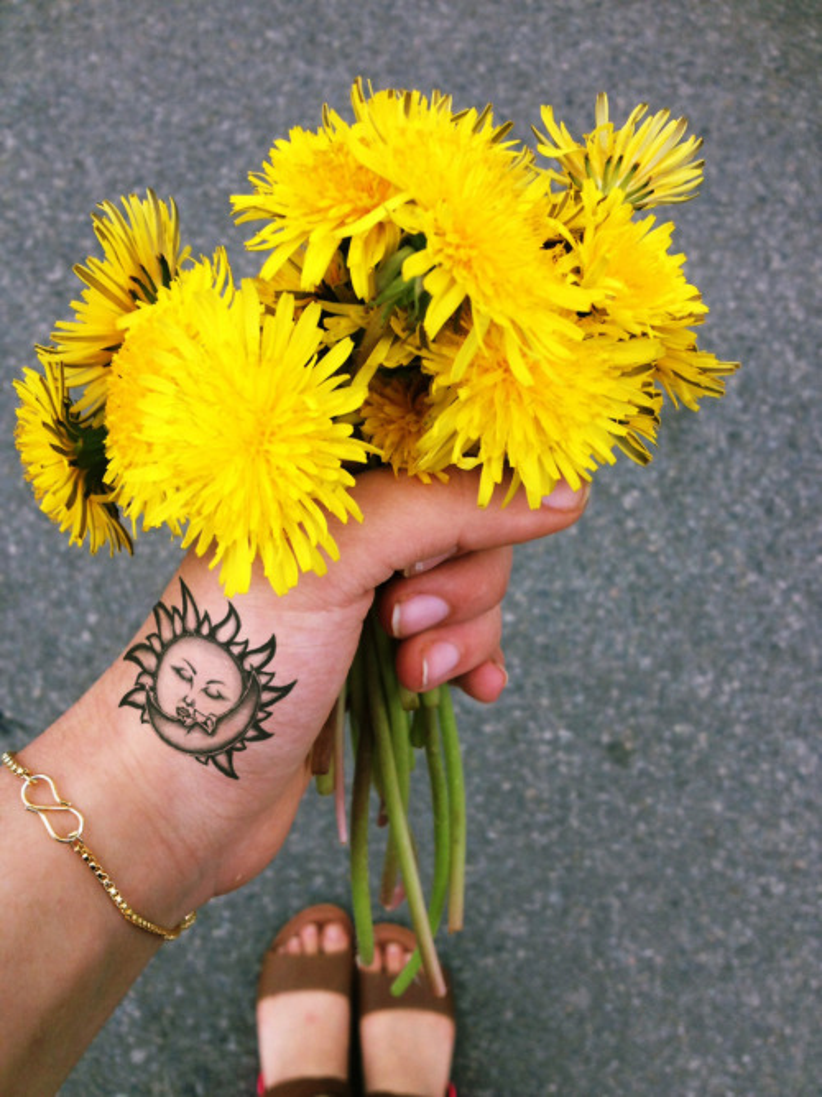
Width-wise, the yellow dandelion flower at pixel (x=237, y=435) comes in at 4.6 cm.
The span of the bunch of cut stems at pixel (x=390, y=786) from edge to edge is 2.8 cm.
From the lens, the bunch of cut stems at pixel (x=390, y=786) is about 25.6 cm away.
